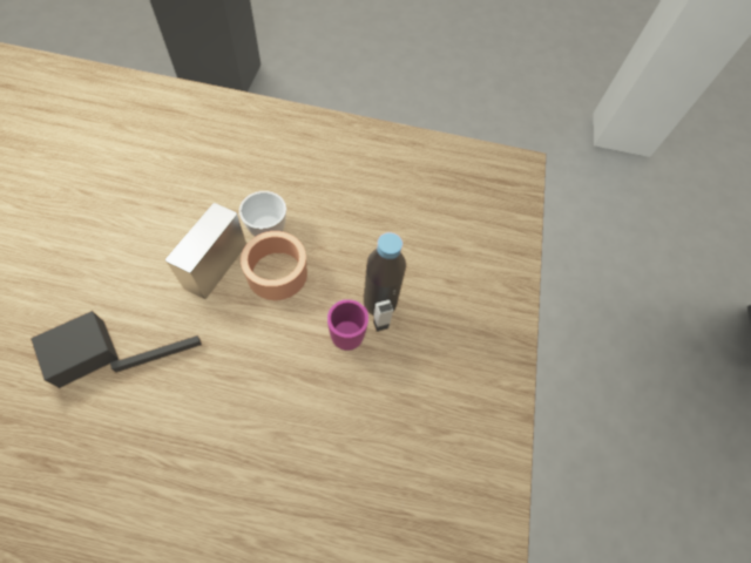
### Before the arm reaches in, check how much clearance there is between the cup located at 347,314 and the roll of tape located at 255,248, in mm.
75

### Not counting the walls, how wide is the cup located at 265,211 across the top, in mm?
66

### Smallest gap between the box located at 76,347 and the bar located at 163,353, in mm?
7

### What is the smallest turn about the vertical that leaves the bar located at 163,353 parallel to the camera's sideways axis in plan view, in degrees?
22

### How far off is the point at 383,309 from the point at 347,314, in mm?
66

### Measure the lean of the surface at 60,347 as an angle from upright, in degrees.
90

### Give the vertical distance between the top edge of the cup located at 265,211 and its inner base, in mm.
51

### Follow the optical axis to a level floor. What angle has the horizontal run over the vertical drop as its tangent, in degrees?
29

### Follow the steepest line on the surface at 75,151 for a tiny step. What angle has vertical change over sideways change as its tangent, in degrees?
0

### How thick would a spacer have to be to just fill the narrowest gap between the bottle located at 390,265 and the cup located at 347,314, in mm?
20

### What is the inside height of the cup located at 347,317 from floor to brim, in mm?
60

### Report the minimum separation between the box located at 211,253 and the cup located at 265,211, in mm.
8

